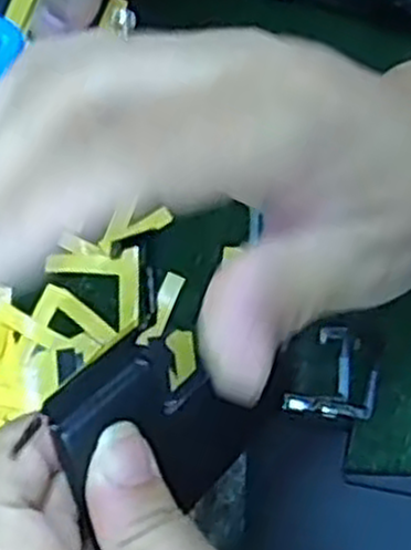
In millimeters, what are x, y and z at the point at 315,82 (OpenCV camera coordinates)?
(22, -39, 176)

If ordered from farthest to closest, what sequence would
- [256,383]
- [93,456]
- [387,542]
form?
1. [387,542]
2. [93,456]
3. [256,383]

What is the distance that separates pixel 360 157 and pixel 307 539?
0.16 m

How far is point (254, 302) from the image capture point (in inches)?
6.49

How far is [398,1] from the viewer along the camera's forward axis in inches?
13.33

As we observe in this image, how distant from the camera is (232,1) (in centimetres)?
38.0

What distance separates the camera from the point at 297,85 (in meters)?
0.17

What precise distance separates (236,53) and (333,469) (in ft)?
0.55

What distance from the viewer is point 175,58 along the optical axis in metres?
0.18

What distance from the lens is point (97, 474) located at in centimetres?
19.3

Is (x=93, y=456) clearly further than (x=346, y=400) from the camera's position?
No

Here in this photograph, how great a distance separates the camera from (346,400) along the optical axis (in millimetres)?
305

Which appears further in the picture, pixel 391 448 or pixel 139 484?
pixel 391 448

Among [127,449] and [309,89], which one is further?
[127,449]

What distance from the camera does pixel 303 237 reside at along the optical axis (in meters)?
0.18

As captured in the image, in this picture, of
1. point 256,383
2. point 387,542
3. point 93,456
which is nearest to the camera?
point 256,383

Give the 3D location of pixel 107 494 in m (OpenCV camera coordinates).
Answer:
(-0.022, 0.049, 0.192)

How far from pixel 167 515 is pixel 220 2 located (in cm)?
25.6

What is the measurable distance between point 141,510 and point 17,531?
31 millimetres

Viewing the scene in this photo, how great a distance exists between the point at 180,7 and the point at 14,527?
27.5cm

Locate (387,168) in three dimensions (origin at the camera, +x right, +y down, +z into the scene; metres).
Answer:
(0.039, -0.022, 0.182)

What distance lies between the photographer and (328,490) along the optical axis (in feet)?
0.96

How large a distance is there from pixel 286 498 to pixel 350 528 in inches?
0.97
